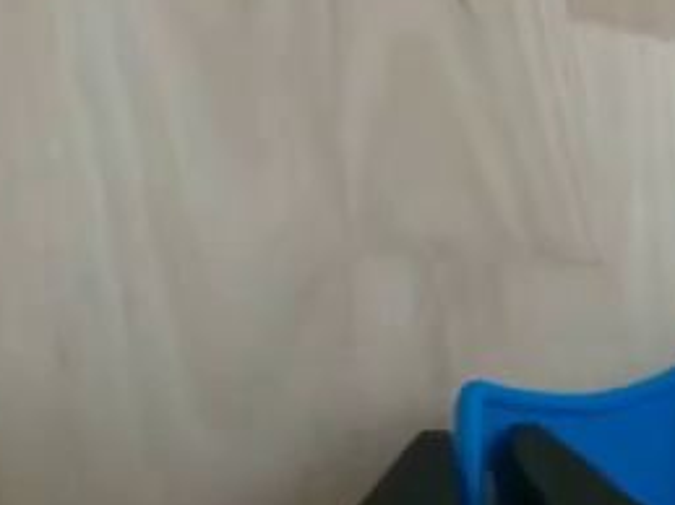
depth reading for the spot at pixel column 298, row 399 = 116 mm
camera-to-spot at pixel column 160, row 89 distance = 122 mm
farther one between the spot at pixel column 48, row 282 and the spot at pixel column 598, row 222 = the spot at pixel column 598, row 222
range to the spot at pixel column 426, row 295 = 128 mm
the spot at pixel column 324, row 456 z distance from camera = 115 mm
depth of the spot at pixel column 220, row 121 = 124 mm
